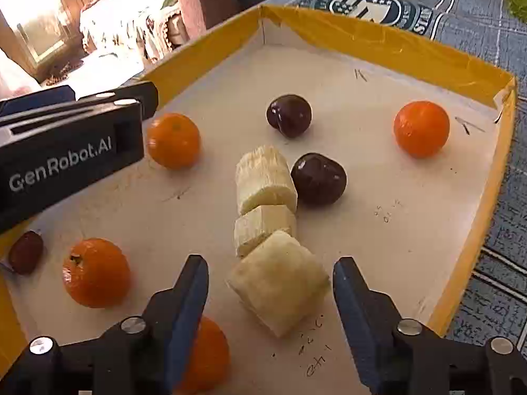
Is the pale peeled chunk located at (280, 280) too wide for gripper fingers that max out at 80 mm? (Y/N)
N
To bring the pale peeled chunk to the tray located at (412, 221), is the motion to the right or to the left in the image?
right
